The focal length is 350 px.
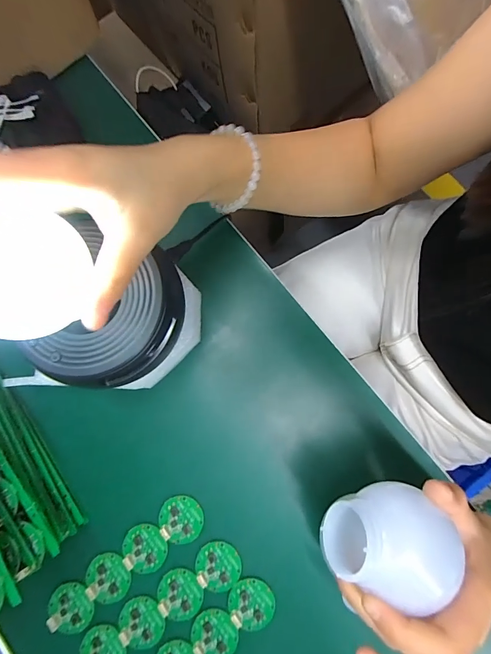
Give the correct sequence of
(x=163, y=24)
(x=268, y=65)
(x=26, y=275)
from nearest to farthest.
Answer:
(x=26, y=275) → (x=268, y=65) → (x=163, y=24)

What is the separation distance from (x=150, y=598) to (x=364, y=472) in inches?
7.62

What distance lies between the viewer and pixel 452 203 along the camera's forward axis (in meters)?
0.43

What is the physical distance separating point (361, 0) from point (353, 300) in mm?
302

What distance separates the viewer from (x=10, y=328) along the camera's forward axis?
15.9 cm

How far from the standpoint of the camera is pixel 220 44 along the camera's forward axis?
1.500 ft

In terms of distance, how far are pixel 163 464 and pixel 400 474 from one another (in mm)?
192

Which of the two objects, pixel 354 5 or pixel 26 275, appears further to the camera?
pixel 354 5

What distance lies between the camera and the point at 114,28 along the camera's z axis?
2.335 feet

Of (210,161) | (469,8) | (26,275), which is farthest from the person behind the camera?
(469,8)

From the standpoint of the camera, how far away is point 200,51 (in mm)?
505

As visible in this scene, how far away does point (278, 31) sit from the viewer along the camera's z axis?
40.7cm

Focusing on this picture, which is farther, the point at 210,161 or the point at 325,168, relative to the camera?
the point at 325,168

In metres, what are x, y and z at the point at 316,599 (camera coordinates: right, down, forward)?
(0.054, 0.208, 0.272)

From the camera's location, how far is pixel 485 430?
0.41 meters

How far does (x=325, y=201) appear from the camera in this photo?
0.998ft

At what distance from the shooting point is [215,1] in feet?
1.32

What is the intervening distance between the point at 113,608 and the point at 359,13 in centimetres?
52.0

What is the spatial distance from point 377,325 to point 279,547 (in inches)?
12.16

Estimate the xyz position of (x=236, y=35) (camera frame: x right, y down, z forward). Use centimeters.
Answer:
(-1.1, -35.0, 42.5)

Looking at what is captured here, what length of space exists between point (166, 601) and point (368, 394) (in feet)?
0.75

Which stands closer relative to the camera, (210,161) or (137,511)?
(210,161)

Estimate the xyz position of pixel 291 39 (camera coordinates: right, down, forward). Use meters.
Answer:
(0.054, -0.339, 0.416)
